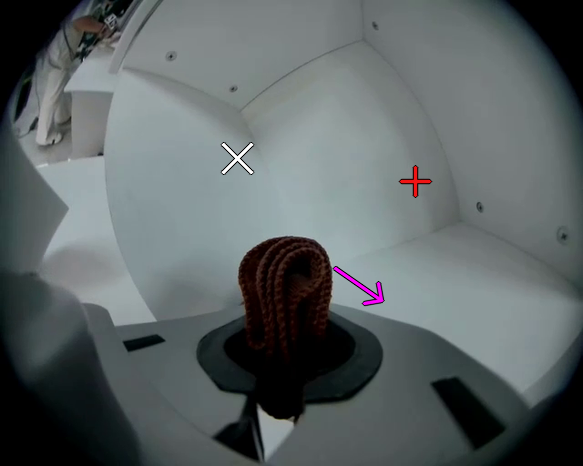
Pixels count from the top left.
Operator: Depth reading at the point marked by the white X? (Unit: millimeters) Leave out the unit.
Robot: 198
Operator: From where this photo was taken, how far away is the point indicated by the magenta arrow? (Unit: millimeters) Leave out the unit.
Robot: 135
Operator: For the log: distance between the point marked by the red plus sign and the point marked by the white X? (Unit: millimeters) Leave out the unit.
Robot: 292
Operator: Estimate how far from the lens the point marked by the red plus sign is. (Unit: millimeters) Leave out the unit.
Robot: 174
